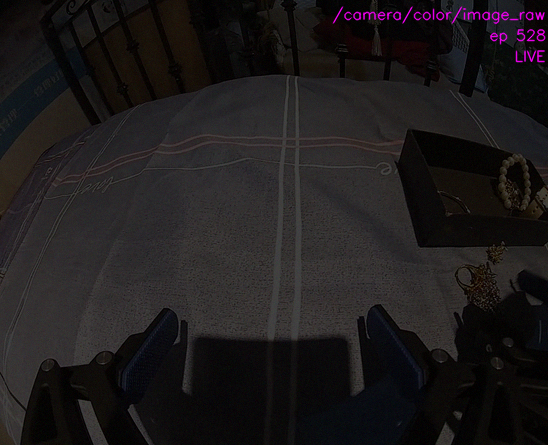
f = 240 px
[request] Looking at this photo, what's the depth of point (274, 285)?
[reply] 14 cm.
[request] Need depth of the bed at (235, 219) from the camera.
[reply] 18 cm.
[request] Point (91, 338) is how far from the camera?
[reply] 12 cm.
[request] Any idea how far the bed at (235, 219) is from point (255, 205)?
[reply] 2 cm.
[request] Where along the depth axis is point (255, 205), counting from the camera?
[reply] 18 cm.
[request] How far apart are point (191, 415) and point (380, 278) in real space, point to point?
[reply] 15 cm.
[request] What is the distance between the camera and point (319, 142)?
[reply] 23 cm.
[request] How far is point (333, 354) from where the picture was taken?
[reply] 11 cm.
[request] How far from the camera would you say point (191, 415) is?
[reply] 9 cm.
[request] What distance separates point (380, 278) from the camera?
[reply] 14 cm.
